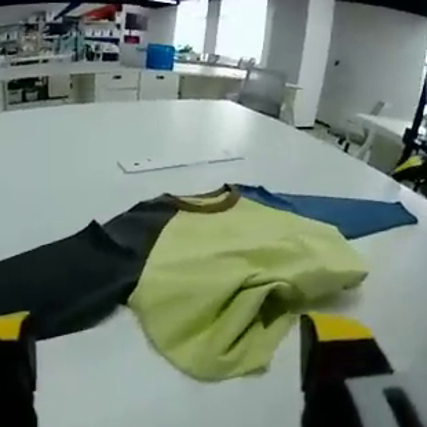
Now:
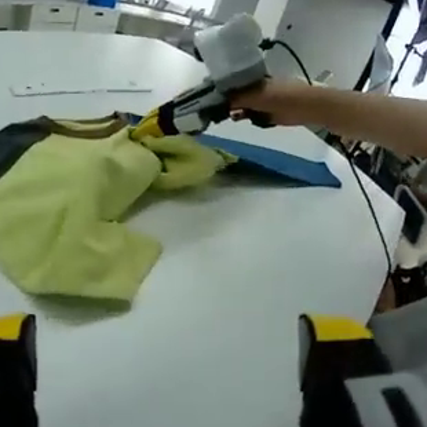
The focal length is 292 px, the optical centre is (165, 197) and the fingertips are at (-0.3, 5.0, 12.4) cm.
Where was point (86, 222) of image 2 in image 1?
[237, 298]
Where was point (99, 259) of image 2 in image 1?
[253, 333]
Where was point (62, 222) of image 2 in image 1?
[217, 299]
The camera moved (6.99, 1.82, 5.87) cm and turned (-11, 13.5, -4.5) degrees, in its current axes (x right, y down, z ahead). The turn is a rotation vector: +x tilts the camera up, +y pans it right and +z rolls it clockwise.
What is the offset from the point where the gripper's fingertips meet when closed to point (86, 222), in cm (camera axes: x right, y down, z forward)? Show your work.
Same point in image 1: (237, 298)
Lens distortion: too large to triangulate
Depth ≈ 23.1 cm
Right of the camera ≈ -6.5 cm
Down from the camera ≈ 2.1 cm
Offset = (right, down, depth) - fingertips = (-6.5, 2.1, 23.1) - (-0.3, 5.0, 12.4) = (-6.2, -2.9, 10.7) cm
Is that point where the fingertips would close? no
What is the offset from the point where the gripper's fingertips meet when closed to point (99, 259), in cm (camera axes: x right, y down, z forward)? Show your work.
Same point in image 1: (253, 333)
Lens distortion: too large to triangulate
Depth ≈ 22.2 cm
Right of the camera ≈ -5.2 cm
Down from the camera ≈ 4.9 cm
Offset = (right, down, depth) - fingertips = (-5.2, 4.9, 22.2) - (-0.3, 5.0, 12.4) = (-4.9, -0.1, 9.8) cm
Is that point where the fingertips would close? no
